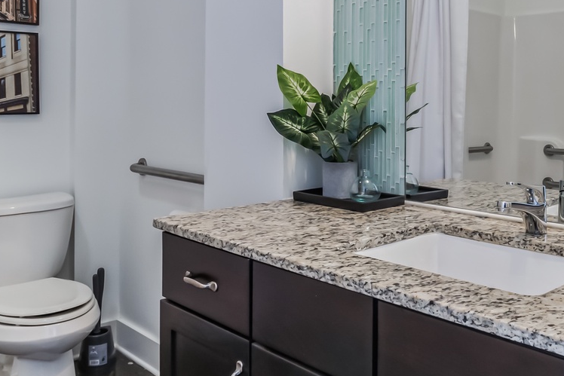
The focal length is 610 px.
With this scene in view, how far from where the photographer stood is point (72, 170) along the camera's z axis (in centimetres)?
282

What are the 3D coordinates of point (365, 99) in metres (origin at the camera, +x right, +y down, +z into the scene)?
(0.22, -0.23, 1.57)

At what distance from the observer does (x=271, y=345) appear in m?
1.23

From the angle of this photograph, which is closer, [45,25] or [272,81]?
[272,81]

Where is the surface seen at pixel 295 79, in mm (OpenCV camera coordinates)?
(37, -282, 1583)

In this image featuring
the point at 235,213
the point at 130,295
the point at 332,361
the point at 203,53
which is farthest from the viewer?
the point at 130,295

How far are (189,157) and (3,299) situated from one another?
744 millimetres

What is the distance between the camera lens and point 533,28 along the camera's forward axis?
51.8 inches

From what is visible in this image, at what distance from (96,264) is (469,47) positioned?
6.55 feet

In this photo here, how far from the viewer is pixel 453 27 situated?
150 cm

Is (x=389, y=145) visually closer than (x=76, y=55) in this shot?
Yes

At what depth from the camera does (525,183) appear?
4.57 ft

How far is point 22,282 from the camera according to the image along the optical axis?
99.7 inches

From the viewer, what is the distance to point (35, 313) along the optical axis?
7.18 feet

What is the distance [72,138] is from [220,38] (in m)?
1.19

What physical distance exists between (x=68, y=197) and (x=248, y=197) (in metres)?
1.12

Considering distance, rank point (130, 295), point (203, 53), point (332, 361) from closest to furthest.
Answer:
1. point (332, 361)
2. point (203, 53)
3. point (130, 295)

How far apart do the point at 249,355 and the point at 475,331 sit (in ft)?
1.89

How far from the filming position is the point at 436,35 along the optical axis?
1535mm

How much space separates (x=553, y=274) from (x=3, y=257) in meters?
2.02

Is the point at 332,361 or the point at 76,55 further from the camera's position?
the point at 76,55

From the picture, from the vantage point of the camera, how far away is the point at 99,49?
275 centimetres

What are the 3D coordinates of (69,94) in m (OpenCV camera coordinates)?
(-0.88, -0.41, 2.78)
